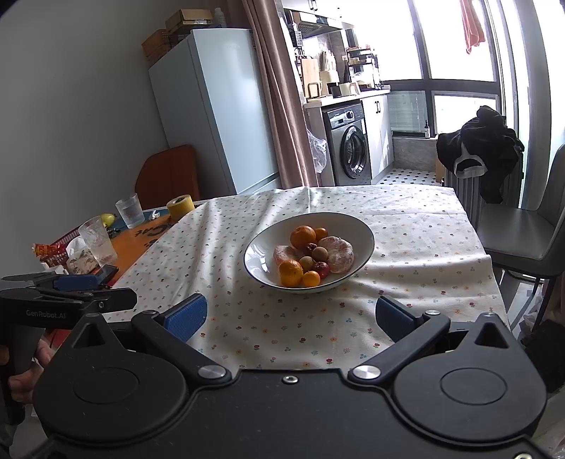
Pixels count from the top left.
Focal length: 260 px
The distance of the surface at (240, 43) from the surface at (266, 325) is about 133.8 centimetres.
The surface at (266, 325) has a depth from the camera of 33.1 centimetres.
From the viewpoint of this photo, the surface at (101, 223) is 54.9 centimetres away.
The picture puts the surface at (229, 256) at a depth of 49.5 centimetres.
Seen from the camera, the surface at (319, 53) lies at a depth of 232.1 centimetres.
